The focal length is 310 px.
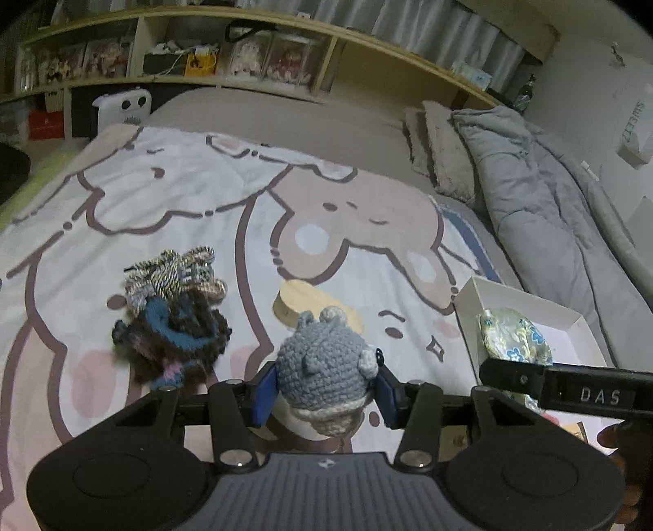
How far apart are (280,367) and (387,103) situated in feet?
4.44

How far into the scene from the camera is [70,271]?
22.6 centimetres

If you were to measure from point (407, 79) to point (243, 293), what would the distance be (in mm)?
1269

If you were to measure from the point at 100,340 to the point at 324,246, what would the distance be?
28.2cm

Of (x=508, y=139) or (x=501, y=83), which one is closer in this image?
(x=508, y=139)

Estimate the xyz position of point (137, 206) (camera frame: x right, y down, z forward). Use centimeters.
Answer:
(-24.2, -11.9, 32.2)

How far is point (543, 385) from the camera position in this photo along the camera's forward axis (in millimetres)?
127

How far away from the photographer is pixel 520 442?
0.06 meters

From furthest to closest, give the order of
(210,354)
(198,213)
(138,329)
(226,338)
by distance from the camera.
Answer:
1. (198,213)
2. (226,338)
3. (210,354)
4. (138,329)

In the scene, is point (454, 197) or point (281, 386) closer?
point (281, 386)

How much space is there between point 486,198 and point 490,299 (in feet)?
1.38

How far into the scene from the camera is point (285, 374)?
131mm

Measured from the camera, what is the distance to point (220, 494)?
48mm

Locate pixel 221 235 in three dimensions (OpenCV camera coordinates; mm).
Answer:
(-125, -75, 341)

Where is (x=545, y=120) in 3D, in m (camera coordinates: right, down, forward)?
(1.025, -0.838, 0.972)

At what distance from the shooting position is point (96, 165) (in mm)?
343

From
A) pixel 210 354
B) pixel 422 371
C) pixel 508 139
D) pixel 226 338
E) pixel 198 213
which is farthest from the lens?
pixel 508 139

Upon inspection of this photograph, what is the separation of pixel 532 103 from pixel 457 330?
4.841 feet

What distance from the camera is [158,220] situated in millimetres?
320

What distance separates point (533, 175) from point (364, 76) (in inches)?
32.30

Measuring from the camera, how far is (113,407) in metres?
0.17

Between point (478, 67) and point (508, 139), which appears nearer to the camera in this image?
point (508, 139)

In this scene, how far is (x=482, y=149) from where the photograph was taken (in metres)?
0.68
